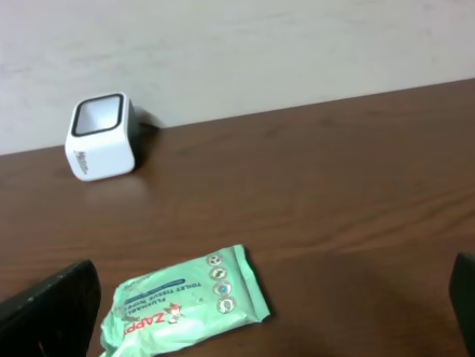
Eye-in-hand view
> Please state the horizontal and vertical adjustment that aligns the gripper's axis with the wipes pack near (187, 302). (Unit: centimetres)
Shift 6.2 cm left and 13.3 cm down.
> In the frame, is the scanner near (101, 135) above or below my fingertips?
In the frame, the scanner near (101, 135) is above the fingertips.
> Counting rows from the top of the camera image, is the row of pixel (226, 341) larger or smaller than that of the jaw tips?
The row number is larger for pixel (226, 341).
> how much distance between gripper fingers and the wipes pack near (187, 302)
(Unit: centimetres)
I'd put it at 19.1 cm.
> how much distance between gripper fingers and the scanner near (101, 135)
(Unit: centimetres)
I'd put it at 44.2 cm.
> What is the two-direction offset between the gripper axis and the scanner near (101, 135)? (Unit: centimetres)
Go 22.8 cm left and 9.1 cm down.
